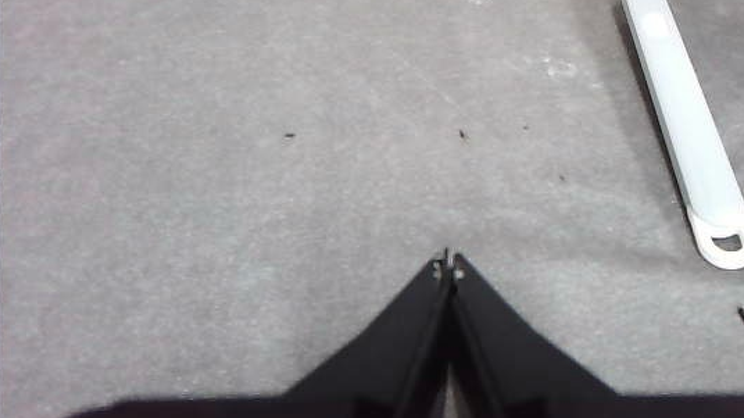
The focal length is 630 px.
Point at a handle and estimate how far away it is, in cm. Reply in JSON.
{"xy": [707, 181], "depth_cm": 23.4}
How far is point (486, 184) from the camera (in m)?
0.247
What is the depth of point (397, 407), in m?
0.078
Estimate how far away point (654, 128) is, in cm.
27.3
